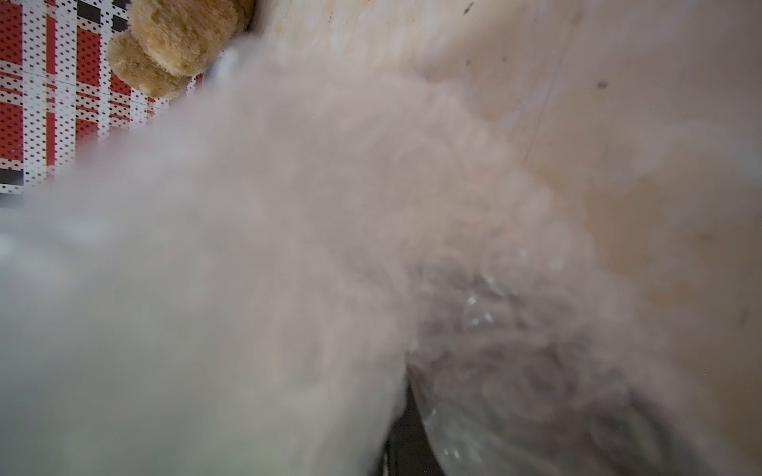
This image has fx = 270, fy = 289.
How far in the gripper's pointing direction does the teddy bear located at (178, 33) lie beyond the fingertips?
0.225 metres
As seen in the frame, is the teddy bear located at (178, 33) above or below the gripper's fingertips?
above
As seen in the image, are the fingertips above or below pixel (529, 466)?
above
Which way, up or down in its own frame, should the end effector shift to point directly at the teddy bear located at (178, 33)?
up
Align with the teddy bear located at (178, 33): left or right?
left
